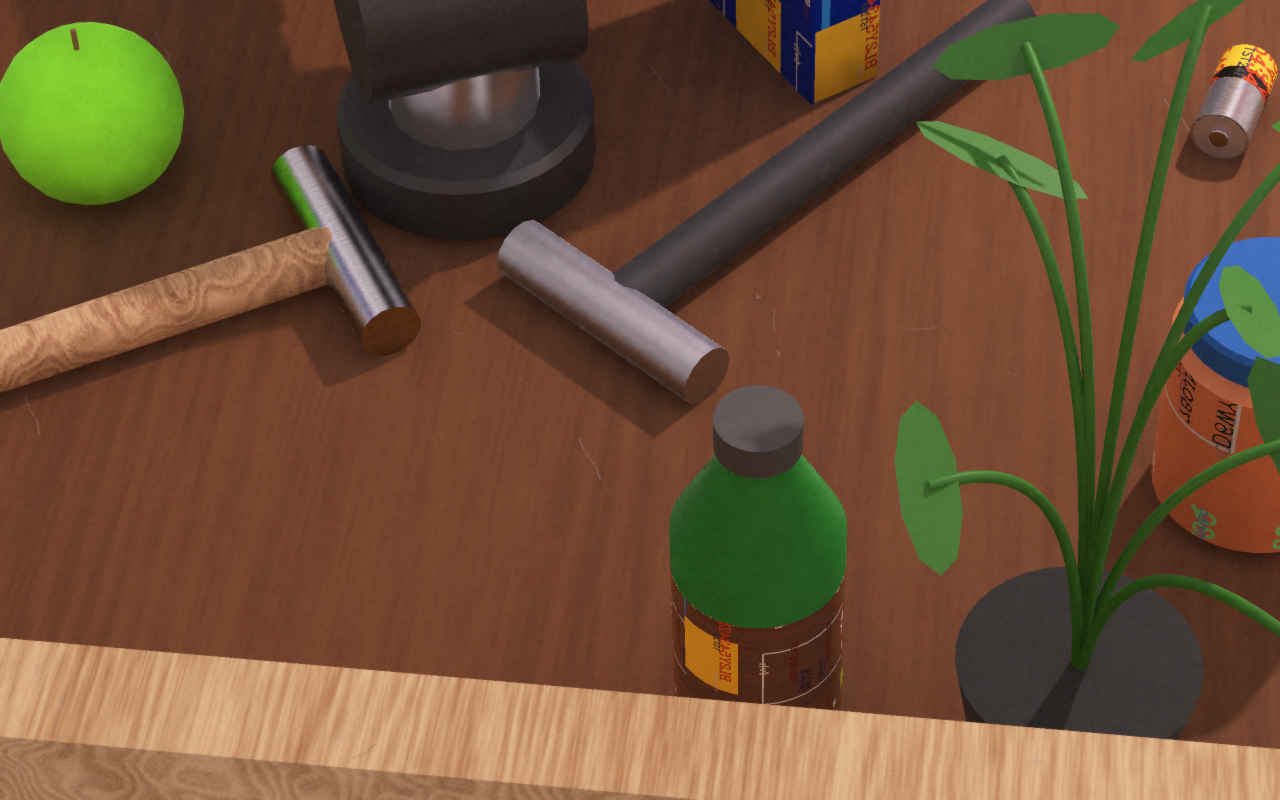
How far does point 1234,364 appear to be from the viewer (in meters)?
1.137

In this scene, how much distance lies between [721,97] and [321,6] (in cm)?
19.9

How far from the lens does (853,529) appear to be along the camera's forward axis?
1222 millimetres

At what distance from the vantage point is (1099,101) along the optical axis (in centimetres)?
139.1

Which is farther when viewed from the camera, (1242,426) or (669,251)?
(669,251)

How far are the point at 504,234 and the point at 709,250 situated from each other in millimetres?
94

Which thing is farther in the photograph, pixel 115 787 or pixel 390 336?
pixel 390 336

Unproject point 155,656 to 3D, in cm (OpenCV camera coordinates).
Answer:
(-8.0, 4.3, 51.4)

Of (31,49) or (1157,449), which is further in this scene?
(31,49)

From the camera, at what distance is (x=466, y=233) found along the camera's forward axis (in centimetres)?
133.2

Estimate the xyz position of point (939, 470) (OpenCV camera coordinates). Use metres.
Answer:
(0.094, 0.022, 0.974)

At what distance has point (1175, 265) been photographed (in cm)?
131.8

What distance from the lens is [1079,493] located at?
3.359 ft

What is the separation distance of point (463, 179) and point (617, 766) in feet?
2.744

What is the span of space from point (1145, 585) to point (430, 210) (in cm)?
43.7

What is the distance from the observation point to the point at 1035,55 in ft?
3.294

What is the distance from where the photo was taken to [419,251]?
133.6 centimetres
